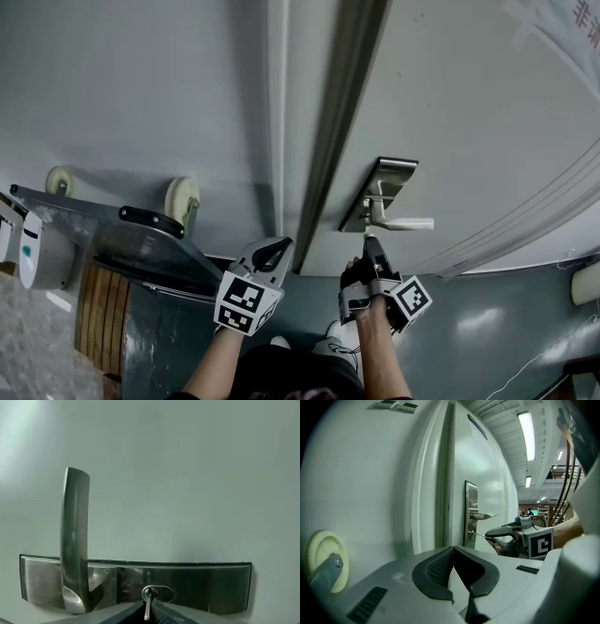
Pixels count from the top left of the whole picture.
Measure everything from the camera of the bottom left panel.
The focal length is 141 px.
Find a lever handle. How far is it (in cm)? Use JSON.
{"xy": [75, 535], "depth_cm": 10.8}
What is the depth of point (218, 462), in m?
0.179
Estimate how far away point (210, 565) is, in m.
0.164
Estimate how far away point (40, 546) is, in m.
0.169
